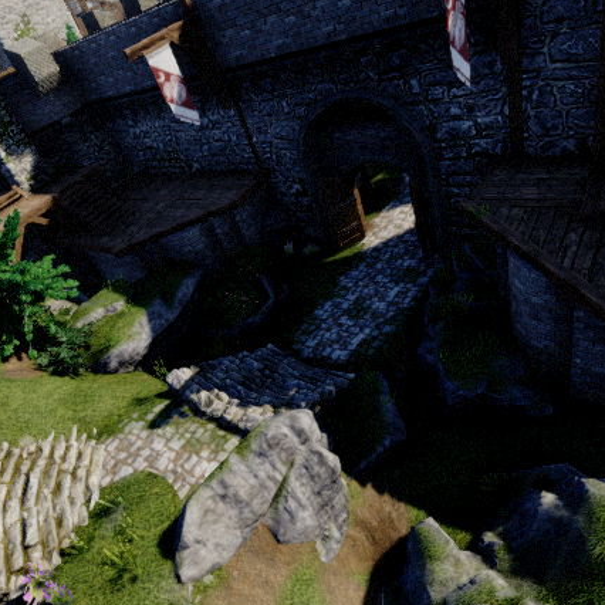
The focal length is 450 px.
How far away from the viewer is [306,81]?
15437mm

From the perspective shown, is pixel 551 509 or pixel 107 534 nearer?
pixel 551 509

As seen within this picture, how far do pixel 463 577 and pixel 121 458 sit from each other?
780 centimetres

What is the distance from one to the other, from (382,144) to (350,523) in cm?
1261

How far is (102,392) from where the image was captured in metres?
12.9

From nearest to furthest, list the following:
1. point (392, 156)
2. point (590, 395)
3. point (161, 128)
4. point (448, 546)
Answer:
point (448, 546), point (590, 395), point (392, 156), point (161, 128)

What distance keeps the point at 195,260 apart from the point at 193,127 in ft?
20.7

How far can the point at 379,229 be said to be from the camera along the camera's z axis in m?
20.6

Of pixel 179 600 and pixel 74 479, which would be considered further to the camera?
pixel 74 479

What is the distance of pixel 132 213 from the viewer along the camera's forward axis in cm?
1975

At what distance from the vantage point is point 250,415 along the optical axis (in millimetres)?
11030

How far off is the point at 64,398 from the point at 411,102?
1362 cm

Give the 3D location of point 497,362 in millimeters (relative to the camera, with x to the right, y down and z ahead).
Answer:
(4925, 1516, 12555)

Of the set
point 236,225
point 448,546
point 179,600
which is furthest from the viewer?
point 236,225

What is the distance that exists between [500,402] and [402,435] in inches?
99.8

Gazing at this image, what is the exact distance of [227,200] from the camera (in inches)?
707

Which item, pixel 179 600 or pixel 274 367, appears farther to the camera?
pixel 274 367

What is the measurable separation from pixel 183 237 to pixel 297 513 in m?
11.7

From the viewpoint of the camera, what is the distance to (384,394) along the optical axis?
42.0ft

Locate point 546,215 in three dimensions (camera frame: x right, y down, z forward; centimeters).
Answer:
(580, -216, 1177)

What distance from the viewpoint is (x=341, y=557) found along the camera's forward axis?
10.2 meters

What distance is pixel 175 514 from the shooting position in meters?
9.58

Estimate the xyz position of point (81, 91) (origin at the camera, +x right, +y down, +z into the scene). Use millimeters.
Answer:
(-11076, -10561, 21014)
